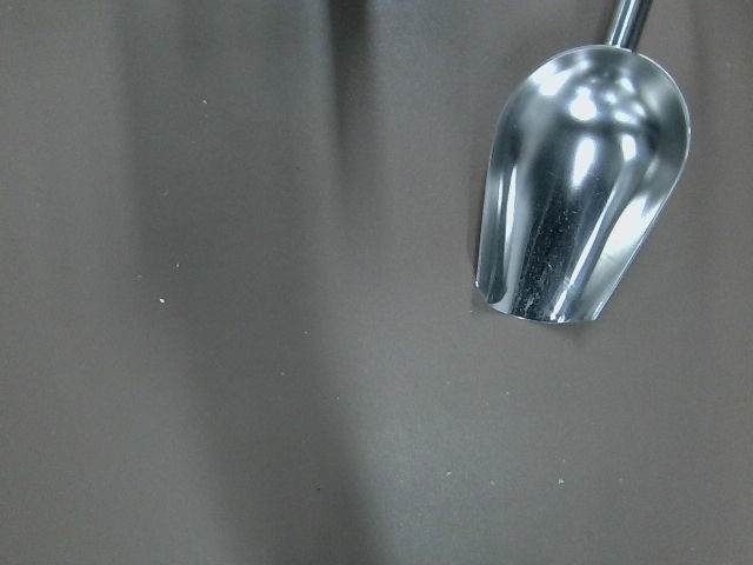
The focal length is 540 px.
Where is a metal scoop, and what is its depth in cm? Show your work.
Pixel: (578, 190)
Endpoints: (502, 312), (639, 54)
Size in the image = √((639 − 502)² + (312 − 54)²) = 292 px
Physical size ≈ 14.7 cm
Distance from the camera = focal length × physical size / size in the image = 540 × 14.7 / 292 = 27.2 cm
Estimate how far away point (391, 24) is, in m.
0.309
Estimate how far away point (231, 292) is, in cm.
32.3
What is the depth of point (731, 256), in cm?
31.7
